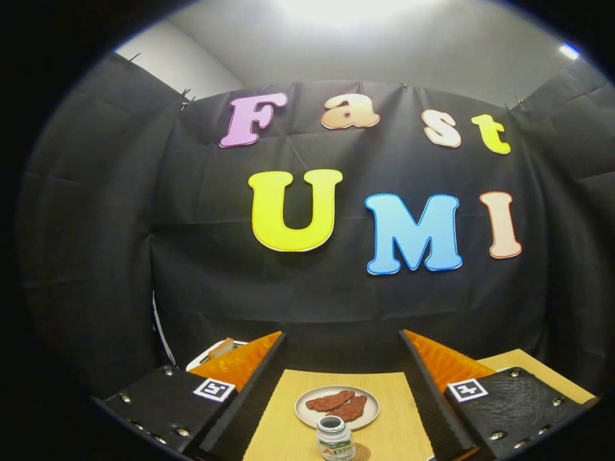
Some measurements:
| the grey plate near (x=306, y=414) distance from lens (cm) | 36.4 |
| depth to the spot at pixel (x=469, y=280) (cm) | 60.2 |
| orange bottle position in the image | Not in view |
